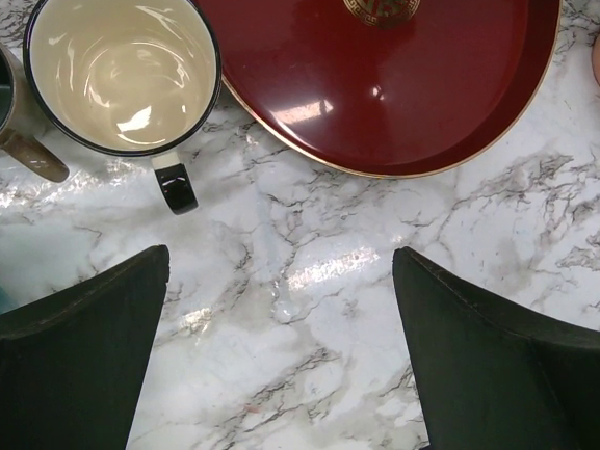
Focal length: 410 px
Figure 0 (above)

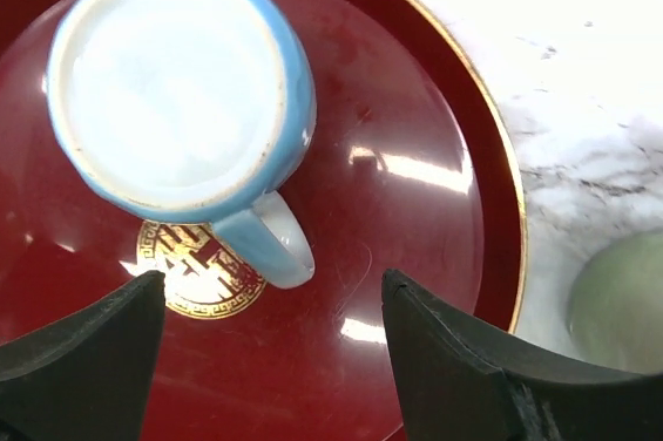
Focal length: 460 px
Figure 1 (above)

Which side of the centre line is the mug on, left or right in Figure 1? left
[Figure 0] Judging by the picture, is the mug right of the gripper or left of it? left
